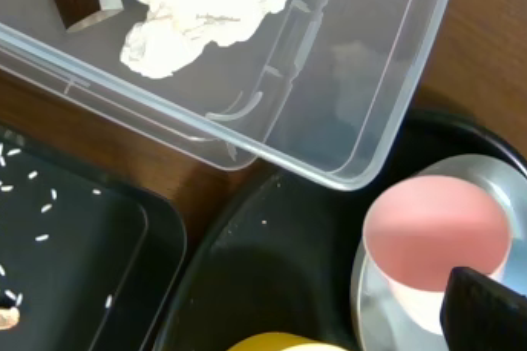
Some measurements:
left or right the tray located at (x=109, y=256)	Left.
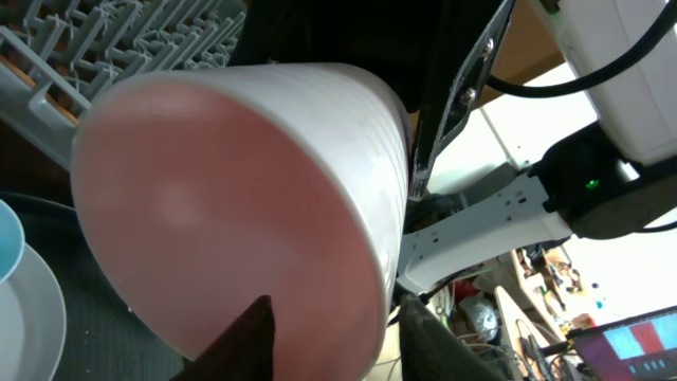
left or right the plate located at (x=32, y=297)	Left.
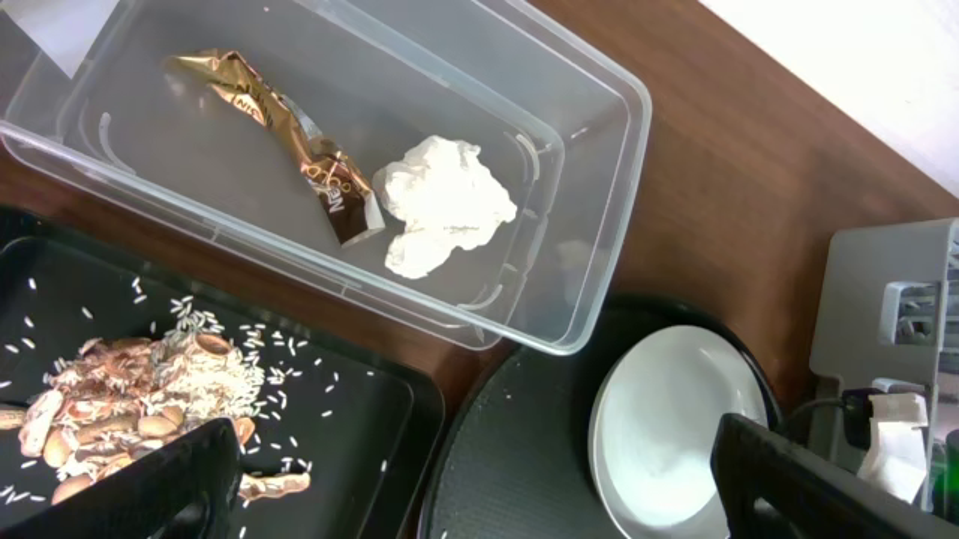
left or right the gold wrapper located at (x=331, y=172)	Left.
